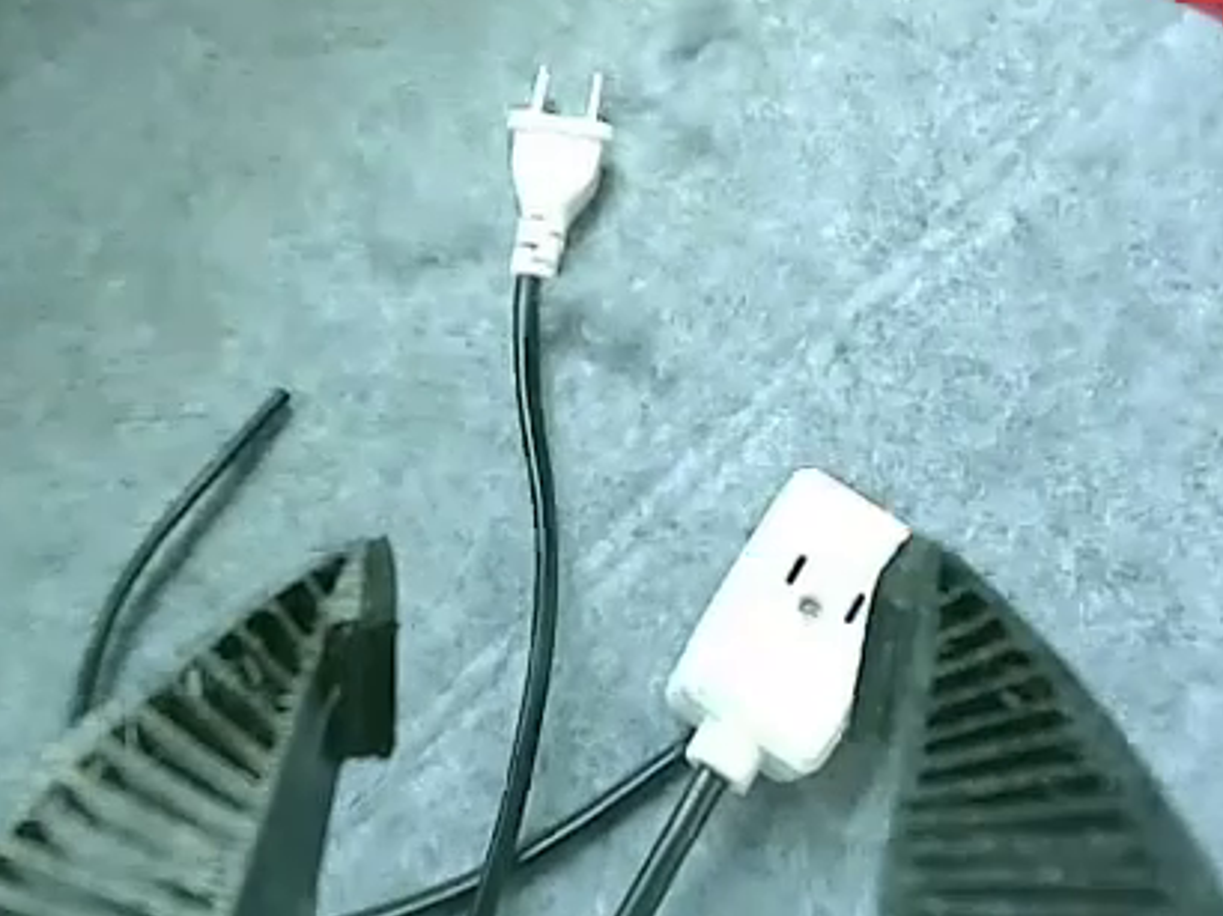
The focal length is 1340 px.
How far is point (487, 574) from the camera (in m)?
0.263
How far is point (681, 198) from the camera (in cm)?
30.5
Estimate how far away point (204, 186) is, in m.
0.294
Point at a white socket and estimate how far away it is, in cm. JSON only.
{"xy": [788, 631], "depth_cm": 24.5}
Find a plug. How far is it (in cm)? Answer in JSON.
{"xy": [556, 156], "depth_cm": 30.4}
